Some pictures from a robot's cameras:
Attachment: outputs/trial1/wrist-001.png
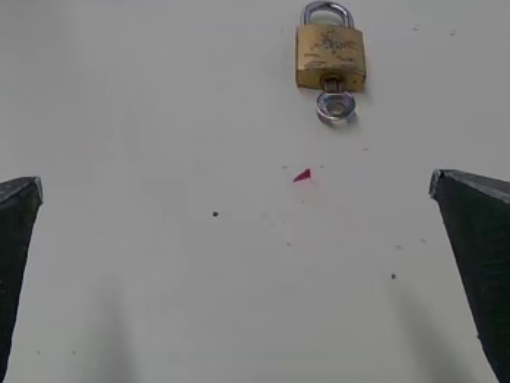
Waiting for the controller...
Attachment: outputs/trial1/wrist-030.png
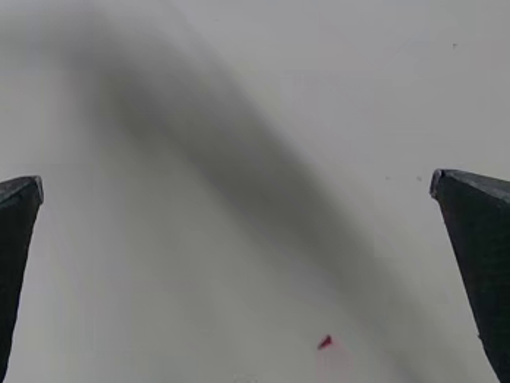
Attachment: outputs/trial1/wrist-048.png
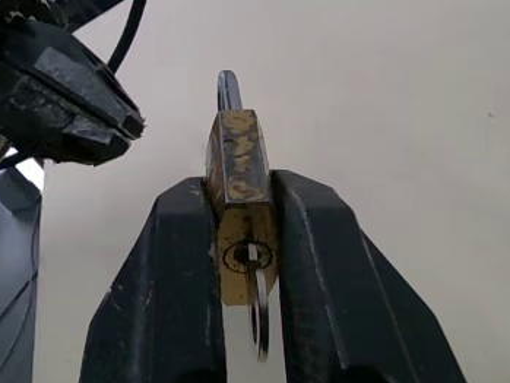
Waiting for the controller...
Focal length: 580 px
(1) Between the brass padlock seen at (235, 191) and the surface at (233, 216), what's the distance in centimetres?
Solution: 0.4 cm.
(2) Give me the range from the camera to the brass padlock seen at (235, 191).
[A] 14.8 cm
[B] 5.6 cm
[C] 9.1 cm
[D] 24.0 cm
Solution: [C] 9.1 cm
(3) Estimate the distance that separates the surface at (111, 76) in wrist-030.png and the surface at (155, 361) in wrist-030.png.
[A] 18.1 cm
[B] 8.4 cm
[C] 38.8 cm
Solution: [A] 18.1 cm
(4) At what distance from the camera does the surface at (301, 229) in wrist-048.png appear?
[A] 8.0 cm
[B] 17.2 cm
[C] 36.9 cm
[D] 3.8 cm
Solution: [A] 8.0 cm
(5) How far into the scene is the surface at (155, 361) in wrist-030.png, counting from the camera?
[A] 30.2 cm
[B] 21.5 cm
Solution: [B] 21.5 cm
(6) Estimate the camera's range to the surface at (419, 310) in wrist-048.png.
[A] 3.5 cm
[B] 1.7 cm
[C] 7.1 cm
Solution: [C] 7.1 cm
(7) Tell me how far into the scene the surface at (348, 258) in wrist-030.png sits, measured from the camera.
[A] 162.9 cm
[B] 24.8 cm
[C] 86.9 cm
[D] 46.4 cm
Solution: [B] 24.8 cm
